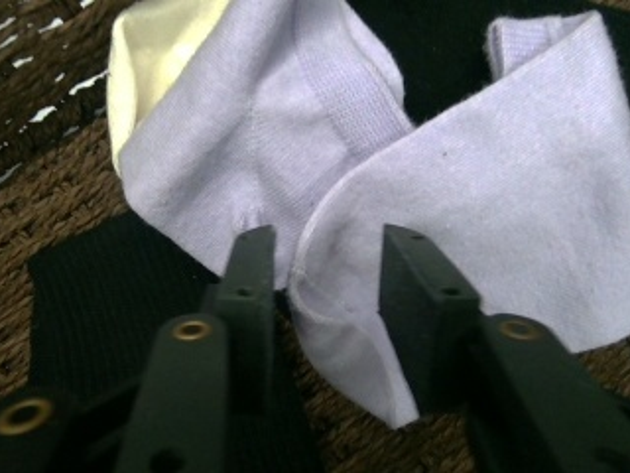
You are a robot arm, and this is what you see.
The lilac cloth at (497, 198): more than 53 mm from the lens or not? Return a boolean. true
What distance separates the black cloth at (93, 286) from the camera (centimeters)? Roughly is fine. roughly 14 cm
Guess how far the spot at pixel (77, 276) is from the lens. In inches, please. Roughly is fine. roughly 5 in
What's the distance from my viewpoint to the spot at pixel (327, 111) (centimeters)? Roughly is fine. roughly 11 cm
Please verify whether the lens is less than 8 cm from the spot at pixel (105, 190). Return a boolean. false
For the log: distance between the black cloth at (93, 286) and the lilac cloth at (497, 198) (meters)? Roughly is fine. roughly 0.12 m
